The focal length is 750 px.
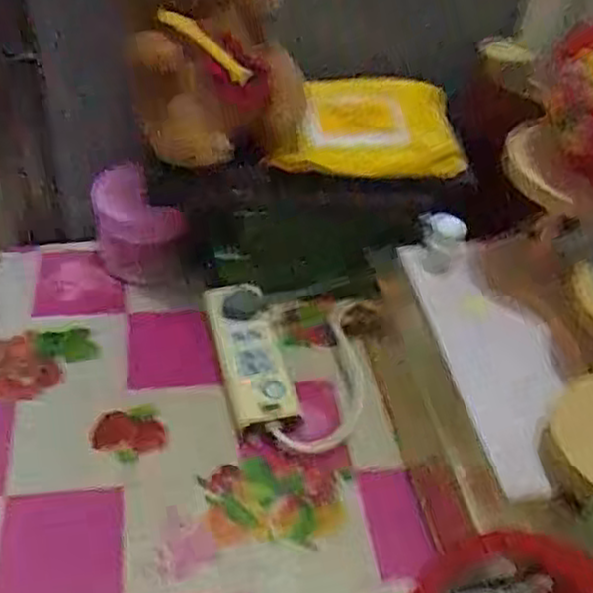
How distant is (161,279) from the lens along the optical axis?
77.1cm

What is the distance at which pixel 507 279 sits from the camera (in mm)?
700

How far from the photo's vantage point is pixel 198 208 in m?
0.714

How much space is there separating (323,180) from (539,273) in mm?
210

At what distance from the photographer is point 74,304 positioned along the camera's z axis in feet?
2.556

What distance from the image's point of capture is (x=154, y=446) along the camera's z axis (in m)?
0.654

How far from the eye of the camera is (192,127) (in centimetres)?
65.5

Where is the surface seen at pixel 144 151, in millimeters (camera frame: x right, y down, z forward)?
(-144, -138, 701)

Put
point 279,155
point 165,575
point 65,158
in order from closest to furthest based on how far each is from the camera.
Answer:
point 165,575, point 279,155, point 65,158

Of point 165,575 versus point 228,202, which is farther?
point 228,202

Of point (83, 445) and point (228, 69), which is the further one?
point (83, 445)

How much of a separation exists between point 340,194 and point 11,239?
0.399 meters

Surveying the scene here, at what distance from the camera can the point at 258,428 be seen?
2.141ft

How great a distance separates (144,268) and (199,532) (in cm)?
28.3

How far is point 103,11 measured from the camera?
53.7cm

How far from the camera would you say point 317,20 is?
645mm

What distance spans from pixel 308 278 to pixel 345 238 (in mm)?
55

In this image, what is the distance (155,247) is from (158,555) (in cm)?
30.3

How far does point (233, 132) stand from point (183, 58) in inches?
3.33

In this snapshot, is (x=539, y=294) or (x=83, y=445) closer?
(x=539, y=294)

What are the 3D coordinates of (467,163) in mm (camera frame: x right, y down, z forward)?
(159, -124, 710)

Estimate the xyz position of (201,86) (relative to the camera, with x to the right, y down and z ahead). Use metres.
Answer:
(-0.080, -0.176, 0.618)

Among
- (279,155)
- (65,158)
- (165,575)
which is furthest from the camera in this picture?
(65,158)
